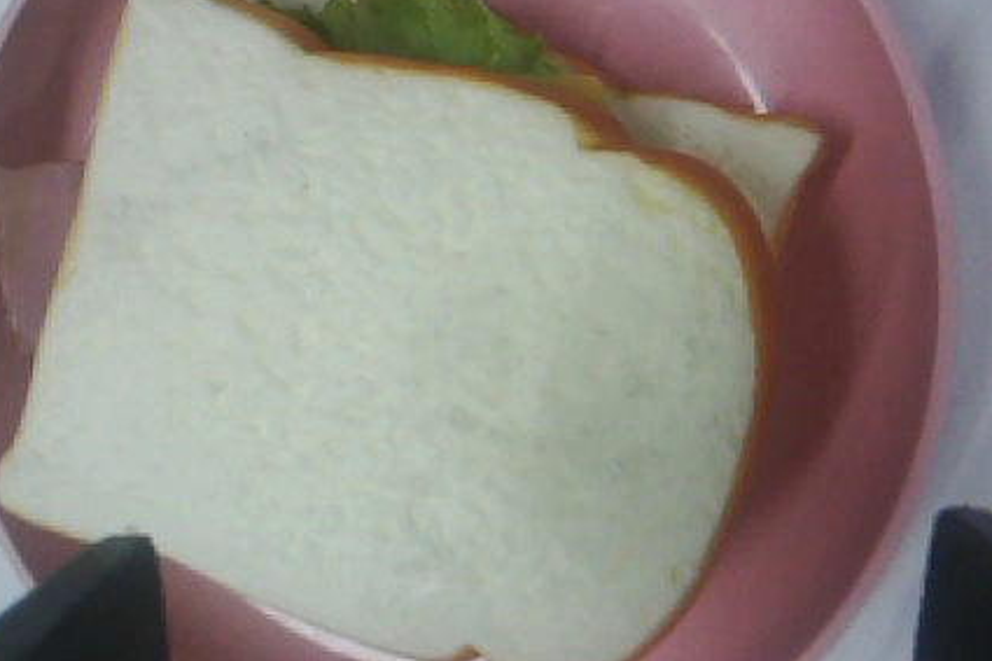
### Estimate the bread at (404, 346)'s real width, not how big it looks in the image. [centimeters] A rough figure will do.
About 12 centimetres

